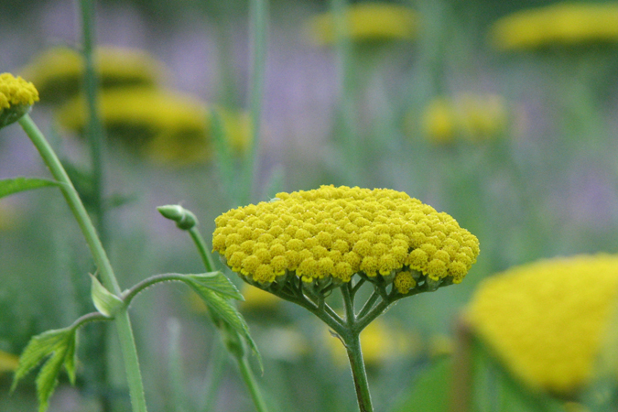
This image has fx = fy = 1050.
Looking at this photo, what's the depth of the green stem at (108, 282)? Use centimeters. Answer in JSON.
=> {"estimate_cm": 36.6}
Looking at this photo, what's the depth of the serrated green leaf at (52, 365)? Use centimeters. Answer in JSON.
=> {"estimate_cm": 35.0}
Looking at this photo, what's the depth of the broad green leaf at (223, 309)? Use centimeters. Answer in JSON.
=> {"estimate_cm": 35.0}
